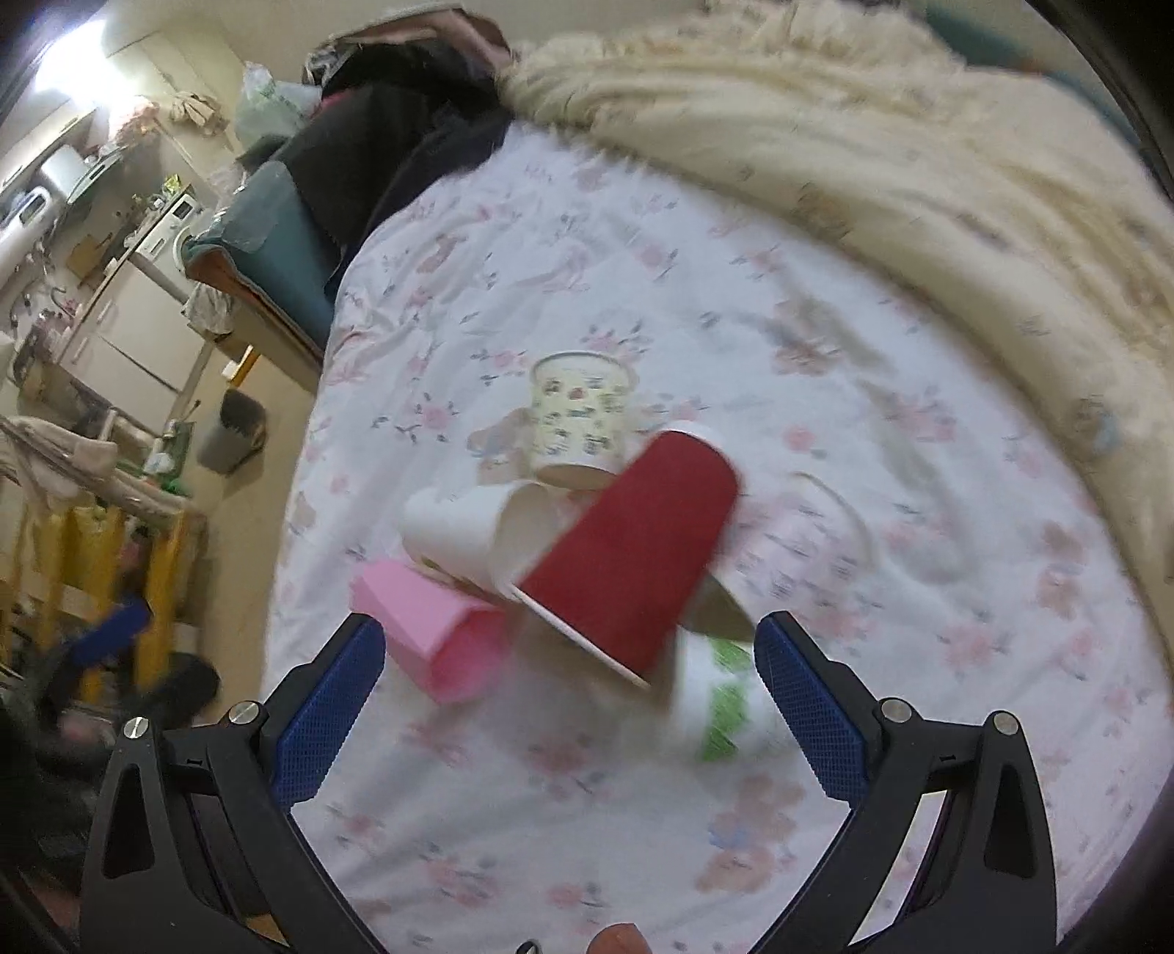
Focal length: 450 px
Is the yellow cartoon-print paper cup at pixel <580, 389> too wide to grasp if the fingers open to 3 cm? Reply YES or NO.
=> YES
Work out the camera-relative left/right, up/down and forward/back move that takes the yellow cartoon-print paper cup at pixel <580, 389> to the spot where the pink-print cup at pixel <446, 637> is.
=> left 7 cm / down 14 cm / back 4 cm
